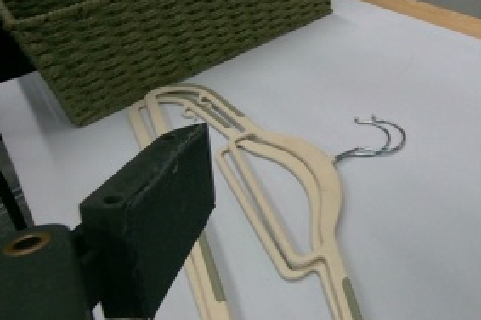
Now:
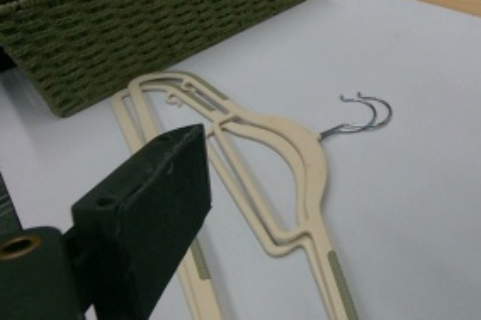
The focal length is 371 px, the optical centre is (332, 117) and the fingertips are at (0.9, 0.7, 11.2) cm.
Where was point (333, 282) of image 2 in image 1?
[348, 310]
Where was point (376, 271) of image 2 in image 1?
[389, 300]
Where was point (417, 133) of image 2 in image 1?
[430, 160]
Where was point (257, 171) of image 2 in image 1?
[272, 192]
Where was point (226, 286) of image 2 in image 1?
[241, 309]
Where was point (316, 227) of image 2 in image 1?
[331, 253]
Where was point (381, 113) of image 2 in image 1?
[395, 138]
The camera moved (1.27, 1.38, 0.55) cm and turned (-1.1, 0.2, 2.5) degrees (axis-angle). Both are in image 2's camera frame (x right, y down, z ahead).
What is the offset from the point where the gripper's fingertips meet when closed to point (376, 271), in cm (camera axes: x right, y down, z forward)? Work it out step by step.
Same point in image 1: (389, 300)
Lens distortion: small
Corrected for the turn = (389, 300) rotated by (1.1, -0.2, -2.5) degrees = (395, 289)
Shift in x = 395 - 376 = 19 px
Pixels from centre = 395 - 332 = 63 px
Depth = (focal length · move right - pixels from centre · move ahead) / shift = (371 · 1.27 - 63 · 0.55) / 19 = (471.17 - 34.65) / 19 = 436.52 / 19 = 23.0 cm
Right of the camera = (x - centre x) · depth / focal length = (376 - 332) · 23.0 / 371 = 2.7 cm
Down from the camera = (y - centre y) · depth / focal length = (271 - 117) · 23.0 / 371 = 9.5 cm
Offset = (right, down, depth) - fingertips = (2.7, 9.5, 23.0) - (0.9, 0.7, 11.2) = (1.8, 8.8, 11.8) cm
Between the fingers? no
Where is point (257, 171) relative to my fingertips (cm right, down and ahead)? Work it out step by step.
Same point in image 1: (272, 192)
Lens distortion: small
Corrected for the turn = (272, 192) rotated by (1.1, -0.2, -2.5) degrees = (274, 187)
Shift in x = 274 - 257 = 17 px
Pixels from centre = 274 - 332 = -58 px
Depth = (focal length · move right - pixels from centre · move ahead) / shift = (371 · 1.27 - (-58) · 0.55) / 17 = (471.17 - (-31.9)) / 17 = 503.07 / 17 = 29.6 cm
Right of the camera = (x - centre x) · depth / focal length = (257 - 332) · 29.6 / 371 = -6.0 cm
Down from the camera = (y - centre y) · depth / focal length = (171 - 117) · 29.6 / 371 = 4.3 cm
Offset = (right, down, depth) - fingertips = (-6.0, 4.3, 29.6) - (0.9, 0.7, 11.2) = (-6.9, 3.6, 18.4) cm
Between the fingers? no
